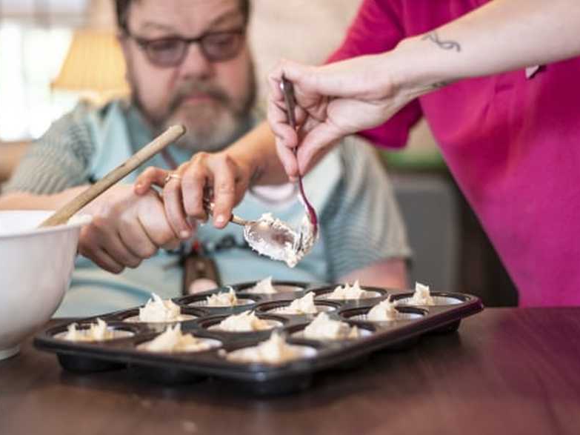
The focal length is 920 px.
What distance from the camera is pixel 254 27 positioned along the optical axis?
4.15m

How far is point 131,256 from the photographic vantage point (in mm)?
1133

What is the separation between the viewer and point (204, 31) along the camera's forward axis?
1983mm

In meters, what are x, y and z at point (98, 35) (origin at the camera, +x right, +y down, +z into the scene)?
(-0.58, -0.55, 2.77)

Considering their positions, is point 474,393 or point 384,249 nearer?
point 474,393

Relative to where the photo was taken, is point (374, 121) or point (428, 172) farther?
point (428, 172)

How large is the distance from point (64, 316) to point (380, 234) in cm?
69

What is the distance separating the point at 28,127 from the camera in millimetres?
5360

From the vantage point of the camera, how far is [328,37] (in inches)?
163

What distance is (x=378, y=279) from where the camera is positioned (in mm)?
1974

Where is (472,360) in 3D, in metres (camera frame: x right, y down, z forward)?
(0.16, 0.13, 0.82)

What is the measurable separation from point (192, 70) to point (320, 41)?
2.19m

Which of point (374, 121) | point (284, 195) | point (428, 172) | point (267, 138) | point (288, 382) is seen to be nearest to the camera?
point (288, 382)

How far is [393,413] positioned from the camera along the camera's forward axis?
0.66m

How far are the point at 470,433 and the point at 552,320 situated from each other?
42cm

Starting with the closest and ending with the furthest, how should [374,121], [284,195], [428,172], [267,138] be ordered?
[374,121] → [267,138] → [284,195] → [428,172]

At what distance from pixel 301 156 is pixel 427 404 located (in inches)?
19.4

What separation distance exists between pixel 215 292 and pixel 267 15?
3.25 m

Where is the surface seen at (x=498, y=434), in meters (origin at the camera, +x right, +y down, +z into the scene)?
(0.14, 0.14, 0.61)

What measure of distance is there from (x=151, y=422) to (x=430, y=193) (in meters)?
2.52

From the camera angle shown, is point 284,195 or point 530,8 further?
point 284,195

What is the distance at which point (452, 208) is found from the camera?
124 inches

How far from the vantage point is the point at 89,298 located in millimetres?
1774
